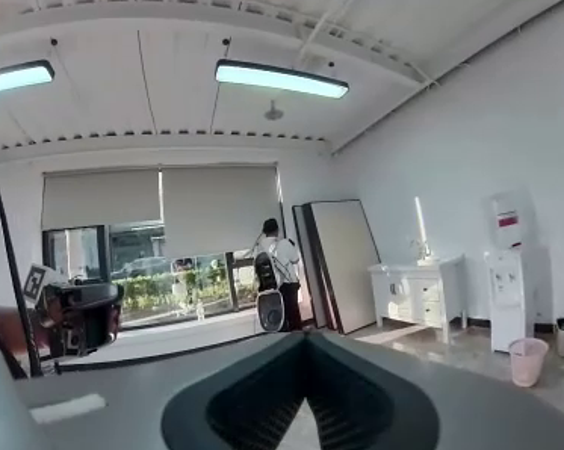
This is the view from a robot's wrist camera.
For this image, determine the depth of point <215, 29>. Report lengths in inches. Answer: The depth is 49.9 inches.
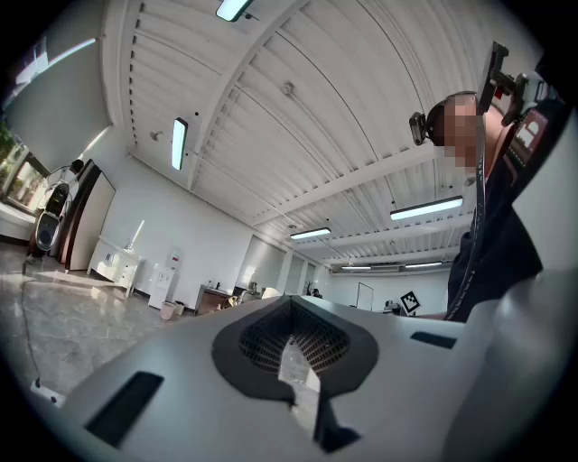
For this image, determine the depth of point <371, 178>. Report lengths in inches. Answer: The depth is 63.2 inches.
